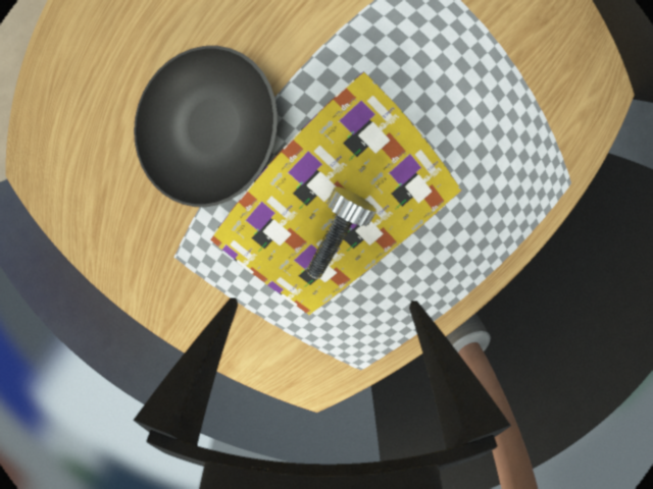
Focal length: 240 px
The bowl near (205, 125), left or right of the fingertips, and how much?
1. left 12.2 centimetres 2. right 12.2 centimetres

1. left 12.2 centimetres

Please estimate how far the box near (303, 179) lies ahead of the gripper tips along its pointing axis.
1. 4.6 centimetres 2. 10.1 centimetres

2. 10.1 centimetres

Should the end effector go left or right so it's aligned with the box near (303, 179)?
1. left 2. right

1. left

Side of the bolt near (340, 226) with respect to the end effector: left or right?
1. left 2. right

2. right

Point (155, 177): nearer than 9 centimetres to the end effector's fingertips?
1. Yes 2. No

2. No

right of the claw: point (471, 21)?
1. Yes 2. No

1. Yes

